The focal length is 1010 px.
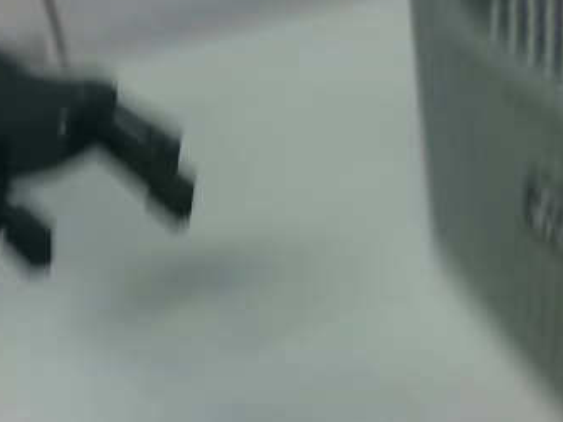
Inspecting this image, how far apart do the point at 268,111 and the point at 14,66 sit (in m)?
0.265

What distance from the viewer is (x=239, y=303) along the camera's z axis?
0.516m

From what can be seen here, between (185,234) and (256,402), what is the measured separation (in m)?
0.146

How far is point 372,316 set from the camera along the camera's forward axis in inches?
19.41

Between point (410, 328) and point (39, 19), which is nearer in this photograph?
point (410, 328)

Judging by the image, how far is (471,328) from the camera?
47.7cm

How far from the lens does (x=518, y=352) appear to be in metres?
0.460

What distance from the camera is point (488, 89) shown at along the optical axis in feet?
1.338

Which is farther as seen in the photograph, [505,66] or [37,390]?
[37,390]

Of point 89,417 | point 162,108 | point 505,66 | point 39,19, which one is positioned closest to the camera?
point 505,66

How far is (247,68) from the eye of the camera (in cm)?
73.9

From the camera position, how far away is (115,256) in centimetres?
56.7

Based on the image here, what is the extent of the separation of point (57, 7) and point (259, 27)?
181 mm

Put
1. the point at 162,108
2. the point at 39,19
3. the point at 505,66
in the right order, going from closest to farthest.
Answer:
the point at 505,66, the point at 162,108, the point at 39,19

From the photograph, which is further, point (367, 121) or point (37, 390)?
point (367, 121)

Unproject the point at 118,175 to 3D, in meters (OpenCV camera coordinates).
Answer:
(-0.103, -0.022, 0.638)

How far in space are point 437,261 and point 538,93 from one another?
169 millimetres

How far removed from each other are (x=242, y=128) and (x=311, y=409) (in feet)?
0.862

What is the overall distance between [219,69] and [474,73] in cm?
35.4

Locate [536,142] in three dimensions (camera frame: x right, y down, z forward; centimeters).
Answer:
(9.2, -2.5, 38.1)

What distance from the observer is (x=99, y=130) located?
0.432 m

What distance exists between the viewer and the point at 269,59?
74.5 centimetres

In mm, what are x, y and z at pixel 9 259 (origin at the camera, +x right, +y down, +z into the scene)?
(-158, 28, 579)
